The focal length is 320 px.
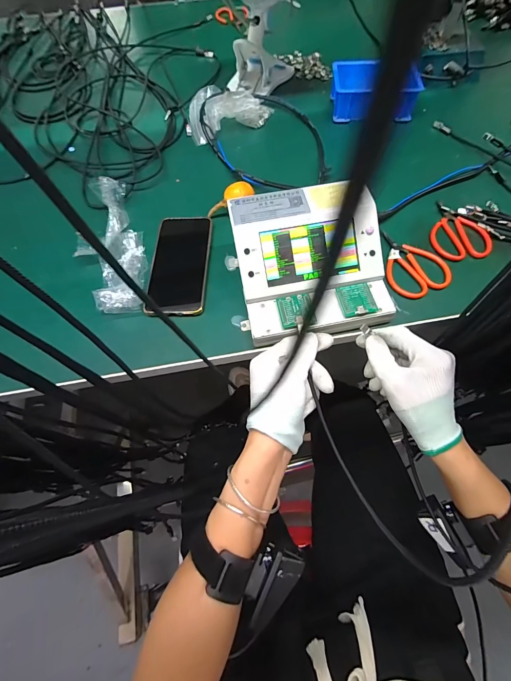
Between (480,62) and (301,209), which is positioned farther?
(480,62)

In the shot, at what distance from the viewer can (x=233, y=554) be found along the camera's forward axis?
0.900ft

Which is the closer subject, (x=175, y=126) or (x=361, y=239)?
(x=361, y=239)

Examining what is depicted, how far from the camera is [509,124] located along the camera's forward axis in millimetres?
516

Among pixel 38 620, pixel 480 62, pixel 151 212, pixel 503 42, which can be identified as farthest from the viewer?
pixel 38 620

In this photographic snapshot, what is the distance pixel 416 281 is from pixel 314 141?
0.308m

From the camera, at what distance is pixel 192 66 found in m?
0.651

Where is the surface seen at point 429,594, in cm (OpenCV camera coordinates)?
(23.9, 34.5, 43.1)

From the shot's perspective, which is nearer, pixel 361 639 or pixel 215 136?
pixel 361 639

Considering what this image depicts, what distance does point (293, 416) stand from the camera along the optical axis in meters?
0.297

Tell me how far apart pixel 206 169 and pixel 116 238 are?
0.196 m

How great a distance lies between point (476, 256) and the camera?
406 millimetres

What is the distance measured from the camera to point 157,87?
627mm

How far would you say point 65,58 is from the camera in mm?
671

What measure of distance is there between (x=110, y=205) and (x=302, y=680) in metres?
0.595

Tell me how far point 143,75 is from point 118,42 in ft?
0.534

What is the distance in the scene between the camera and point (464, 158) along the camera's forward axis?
49.3 centimetres

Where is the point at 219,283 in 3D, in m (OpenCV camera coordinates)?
(-0.047, -0.078, 0.435)

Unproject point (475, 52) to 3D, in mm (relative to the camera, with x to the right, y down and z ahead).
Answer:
(405, -528, 545)

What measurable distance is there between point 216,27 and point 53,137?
47.1 cm

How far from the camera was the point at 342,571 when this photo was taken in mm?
456

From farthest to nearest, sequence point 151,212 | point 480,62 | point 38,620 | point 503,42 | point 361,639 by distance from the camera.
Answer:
point 38,620
point 503,42
point 480,62
point 151,212
point 361,639

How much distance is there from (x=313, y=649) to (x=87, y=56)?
3.536ft
